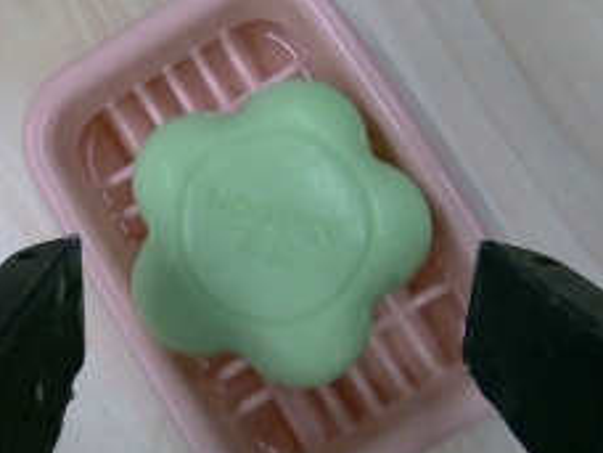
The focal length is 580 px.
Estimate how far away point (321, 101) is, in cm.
12.0
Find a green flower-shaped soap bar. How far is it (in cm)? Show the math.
Pixel: (286, 221)
Edges: (281, 86), (281, 382)
Apparent size = 382 − 86 = 296 px
Physical size ≈ 6.2 cm
Depth = focal length × physical size ÷ apparent size = 580 × 6.2 ÷ 296 = 12.1 cm
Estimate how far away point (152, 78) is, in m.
0.145
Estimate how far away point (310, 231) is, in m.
0.115
